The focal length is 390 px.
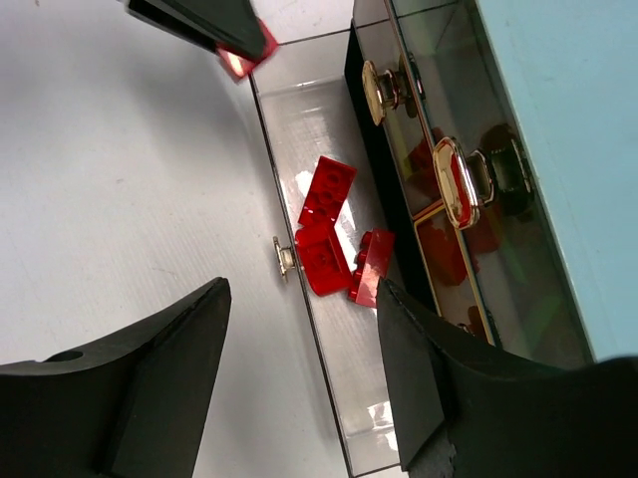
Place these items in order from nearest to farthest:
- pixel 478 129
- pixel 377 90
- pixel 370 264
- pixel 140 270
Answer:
pixel 478 129 < pixel 377 90 < pixel 370 264 < pixel 140 270

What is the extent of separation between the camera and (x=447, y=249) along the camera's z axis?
23.0 centimetres

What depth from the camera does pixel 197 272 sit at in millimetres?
350

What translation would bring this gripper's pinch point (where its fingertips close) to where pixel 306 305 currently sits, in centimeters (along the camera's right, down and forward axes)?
(-0.5, 3.7, 20.0)

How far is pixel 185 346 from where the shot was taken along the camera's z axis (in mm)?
102

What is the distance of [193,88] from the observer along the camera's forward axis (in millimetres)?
370

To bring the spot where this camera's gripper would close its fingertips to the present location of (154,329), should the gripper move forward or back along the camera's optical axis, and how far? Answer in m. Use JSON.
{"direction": "back", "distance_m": 0.056}

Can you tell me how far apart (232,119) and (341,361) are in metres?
0.24

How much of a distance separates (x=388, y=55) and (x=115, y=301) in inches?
11.79

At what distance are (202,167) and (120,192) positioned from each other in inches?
3.11

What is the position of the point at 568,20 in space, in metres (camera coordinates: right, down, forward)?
(0.087, -0.078, 0.134)

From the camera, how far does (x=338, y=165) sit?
32.5 centimetres

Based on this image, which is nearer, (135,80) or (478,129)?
(478,129)

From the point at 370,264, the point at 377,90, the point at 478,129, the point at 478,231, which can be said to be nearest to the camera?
the point at 478,129

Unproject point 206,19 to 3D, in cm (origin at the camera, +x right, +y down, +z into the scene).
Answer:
(-5.9, -11.9, 20.4)

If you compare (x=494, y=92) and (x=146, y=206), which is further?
(x=146, y=206)

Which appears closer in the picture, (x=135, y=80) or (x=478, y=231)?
(x=478, y=231)

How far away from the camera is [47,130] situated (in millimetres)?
362

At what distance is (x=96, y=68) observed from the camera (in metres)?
0.37

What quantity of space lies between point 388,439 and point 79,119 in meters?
0.41

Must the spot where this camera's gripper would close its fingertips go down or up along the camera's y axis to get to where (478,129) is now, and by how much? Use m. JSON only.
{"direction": "up", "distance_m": 0.065}

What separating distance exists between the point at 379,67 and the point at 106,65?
10.77 inches

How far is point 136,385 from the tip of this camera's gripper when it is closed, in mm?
81

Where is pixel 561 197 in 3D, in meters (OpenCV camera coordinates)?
(0.080, -0.016, 0.127)

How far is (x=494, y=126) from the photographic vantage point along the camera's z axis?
0.492ft

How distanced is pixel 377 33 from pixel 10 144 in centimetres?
34.6

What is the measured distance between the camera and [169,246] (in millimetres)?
352
